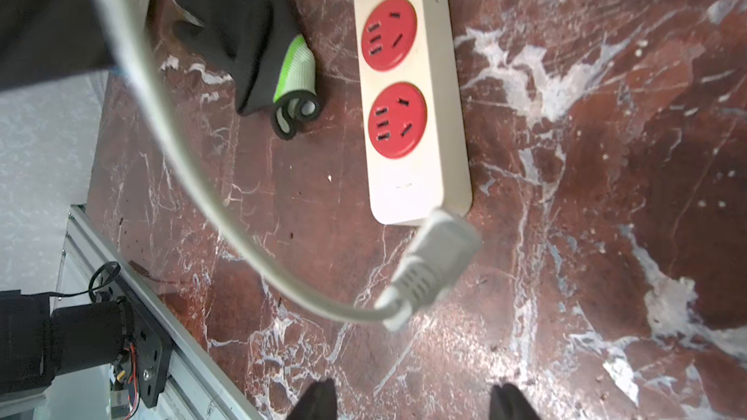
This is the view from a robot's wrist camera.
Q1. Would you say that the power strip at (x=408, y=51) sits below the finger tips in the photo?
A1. no

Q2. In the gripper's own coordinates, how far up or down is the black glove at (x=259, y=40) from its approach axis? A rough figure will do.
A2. up 5 cm

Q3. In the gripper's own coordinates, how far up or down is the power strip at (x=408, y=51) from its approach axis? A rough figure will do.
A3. up 6 cm

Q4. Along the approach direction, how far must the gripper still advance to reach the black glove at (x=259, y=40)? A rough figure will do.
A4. 25 cm

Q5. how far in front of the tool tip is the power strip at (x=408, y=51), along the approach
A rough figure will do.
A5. 14 cm

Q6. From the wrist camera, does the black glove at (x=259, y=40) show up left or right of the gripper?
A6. left

